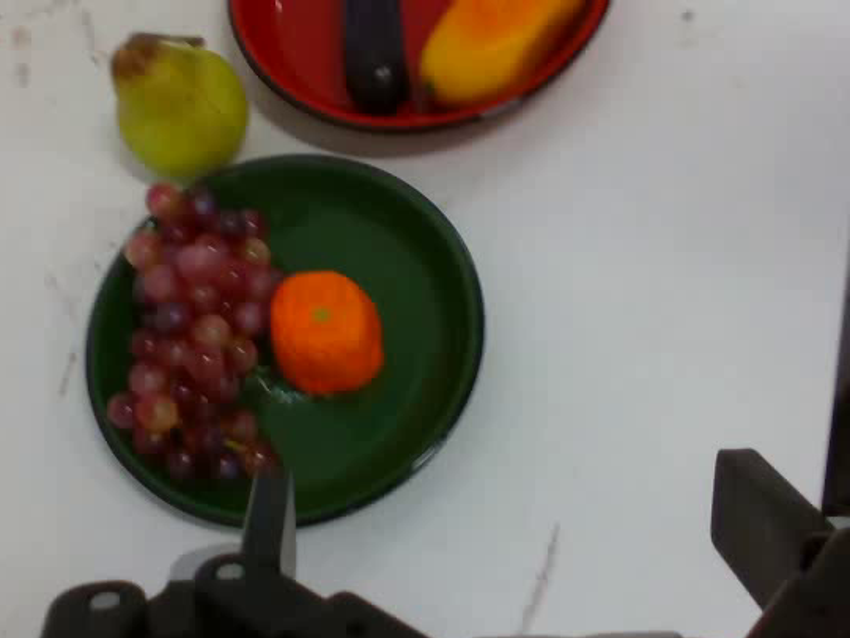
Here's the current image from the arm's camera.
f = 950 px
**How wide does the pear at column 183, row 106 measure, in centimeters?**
Roughly 7.5 centimeters.

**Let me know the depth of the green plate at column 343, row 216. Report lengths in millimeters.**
Roughly 565 millimeters.

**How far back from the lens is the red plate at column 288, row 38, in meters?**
Roughly 0.634 meters.

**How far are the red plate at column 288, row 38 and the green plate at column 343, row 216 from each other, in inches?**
Roughly 5.9 inches.

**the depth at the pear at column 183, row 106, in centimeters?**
Roughly 54.4 centimeters.

